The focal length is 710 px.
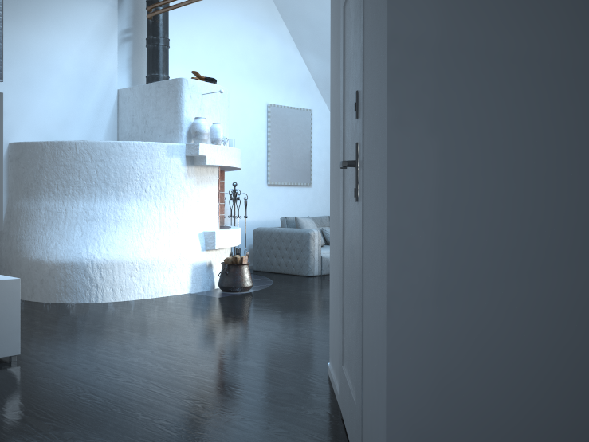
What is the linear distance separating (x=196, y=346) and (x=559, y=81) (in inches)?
142

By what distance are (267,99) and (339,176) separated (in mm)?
7021

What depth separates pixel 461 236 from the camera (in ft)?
5.70

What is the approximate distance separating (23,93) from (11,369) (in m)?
4.22

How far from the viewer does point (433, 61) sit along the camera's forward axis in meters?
1.78

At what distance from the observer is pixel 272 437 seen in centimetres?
297

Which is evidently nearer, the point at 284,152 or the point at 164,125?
the point at 164,125

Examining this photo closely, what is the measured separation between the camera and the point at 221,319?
584 cm

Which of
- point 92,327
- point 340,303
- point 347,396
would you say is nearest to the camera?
point 347,396

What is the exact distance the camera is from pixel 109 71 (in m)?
8.17

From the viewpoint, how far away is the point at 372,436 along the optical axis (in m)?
2.19

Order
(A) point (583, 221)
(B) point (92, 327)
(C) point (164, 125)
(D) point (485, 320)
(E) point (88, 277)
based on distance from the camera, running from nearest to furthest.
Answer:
(A) point (583, 221), (D) point (485, 320), (B) point (92, 327), (E) point (88, 277), (C) point (164, 125)

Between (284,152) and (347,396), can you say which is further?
(284,152)

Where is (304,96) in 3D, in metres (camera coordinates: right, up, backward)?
(0.15, 1.93, -10.94)

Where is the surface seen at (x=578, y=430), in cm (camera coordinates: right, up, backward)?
(60, -45, -156)

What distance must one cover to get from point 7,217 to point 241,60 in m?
4.16

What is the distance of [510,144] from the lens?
5.41ft

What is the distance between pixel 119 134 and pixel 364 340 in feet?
21.1

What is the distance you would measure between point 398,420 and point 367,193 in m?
0.75

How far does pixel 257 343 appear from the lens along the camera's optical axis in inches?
193

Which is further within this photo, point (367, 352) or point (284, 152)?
point (284, 152)

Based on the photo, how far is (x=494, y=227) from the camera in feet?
5.51

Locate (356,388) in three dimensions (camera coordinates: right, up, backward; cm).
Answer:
(23, -61, -261)
